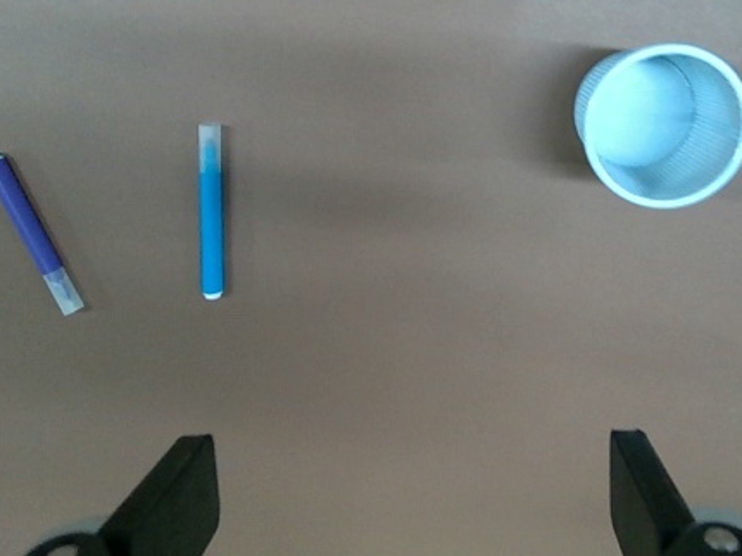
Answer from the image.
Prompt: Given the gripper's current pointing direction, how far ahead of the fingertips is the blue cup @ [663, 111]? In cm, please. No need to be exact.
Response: ~30 cm.

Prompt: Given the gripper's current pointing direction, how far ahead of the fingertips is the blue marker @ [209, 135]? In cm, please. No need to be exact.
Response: ~32 cm.

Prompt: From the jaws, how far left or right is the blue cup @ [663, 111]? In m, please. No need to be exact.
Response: Right 0.15 m.

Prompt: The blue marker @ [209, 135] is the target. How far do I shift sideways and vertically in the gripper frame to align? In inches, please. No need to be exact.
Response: Left 6 in / up 3 in.

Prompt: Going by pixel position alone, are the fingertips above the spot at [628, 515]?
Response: Yes.

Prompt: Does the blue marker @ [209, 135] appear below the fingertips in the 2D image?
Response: No.

